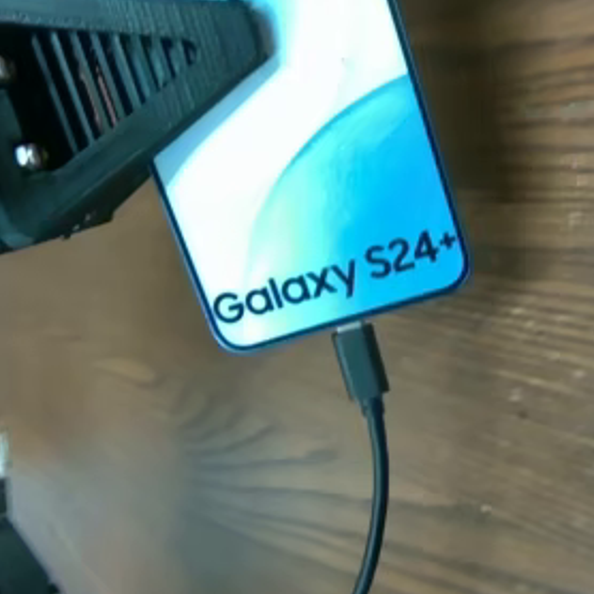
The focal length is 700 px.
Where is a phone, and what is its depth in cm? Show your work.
Location: (308, 199)
Edges: (167, 147), (413, 75)
Span in pixels = √((413 - 167)² + (147 - 75)²) = 256 px
Real span ≈ 6.7 cm
Distance from the camera = focal length · real span / span in pixels = 700 · 6.7 / 256 = 18.3 cm
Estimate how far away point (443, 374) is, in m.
0.243
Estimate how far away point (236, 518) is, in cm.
36.9
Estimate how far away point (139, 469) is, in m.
0.472
